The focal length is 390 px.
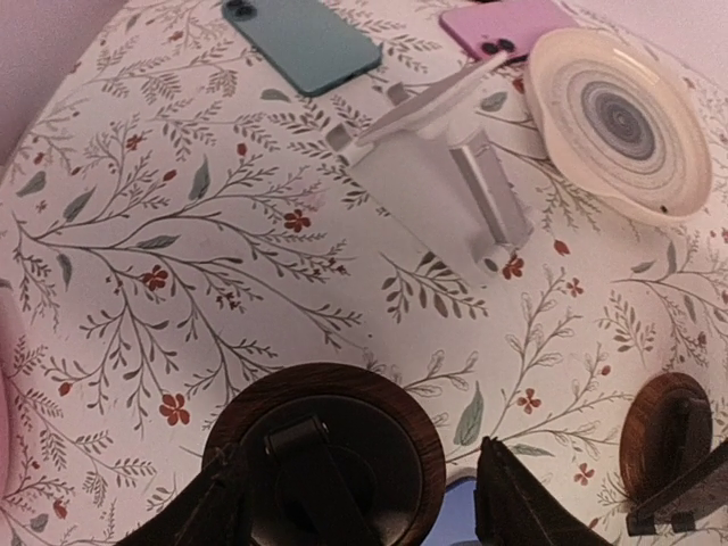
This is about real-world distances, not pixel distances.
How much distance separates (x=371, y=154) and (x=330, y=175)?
2.8cm

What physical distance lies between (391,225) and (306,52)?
0.486 ft

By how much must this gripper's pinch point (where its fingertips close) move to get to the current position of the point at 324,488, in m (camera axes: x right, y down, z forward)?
(-0.012, 0.018, 0.015)

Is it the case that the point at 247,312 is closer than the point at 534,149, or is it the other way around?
the point at 247,312

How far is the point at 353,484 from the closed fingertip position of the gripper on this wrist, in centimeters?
3.5

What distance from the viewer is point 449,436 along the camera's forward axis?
0.615ft

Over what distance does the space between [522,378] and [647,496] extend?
0.12m

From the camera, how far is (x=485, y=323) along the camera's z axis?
0.21 meters

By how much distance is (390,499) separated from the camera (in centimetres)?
12.0

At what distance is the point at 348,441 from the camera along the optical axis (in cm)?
12.8

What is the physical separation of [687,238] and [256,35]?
37.5cm

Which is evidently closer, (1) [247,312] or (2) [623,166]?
(1) [247,312]

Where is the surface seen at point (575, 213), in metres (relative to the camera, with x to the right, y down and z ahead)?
(0.143, -0.036, 0.230)

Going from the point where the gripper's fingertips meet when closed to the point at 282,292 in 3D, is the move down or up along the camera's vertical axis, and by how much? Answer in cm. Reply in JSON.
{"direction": "up", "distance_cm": 3.8}

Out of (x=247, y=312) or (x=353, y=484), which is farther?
(x=247, y=312)

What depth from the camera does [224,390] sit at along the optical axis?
0.19m

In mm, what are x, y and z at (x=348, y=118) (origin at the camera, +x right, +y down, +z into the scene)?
(-8, -97, 242)

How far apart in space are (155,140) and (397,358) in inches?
8.41

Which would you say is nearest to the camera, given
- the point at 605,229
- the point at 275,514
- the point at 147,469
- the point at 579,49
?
the point at 275,514

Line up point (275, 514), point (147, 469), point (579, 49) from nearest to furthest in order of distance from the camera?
point (275, 514)
point (147, 469)
point (579, 49)

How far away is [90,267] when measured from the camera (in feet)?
0.67

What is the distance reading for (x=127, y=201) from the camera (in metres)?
0.22

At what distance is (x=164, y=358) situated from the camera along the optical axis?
0.19 m

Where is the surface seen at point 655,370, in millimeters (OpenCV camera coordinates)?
(196, 68, 200)

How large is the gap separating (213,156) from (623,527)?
359 millimetres

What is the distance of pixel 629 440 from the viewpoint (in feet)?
0.59

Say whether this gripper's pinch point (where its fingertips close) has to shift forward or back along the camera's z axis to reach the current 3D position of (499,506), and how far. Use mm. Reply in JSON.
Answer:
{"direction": "back", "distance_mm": 19}
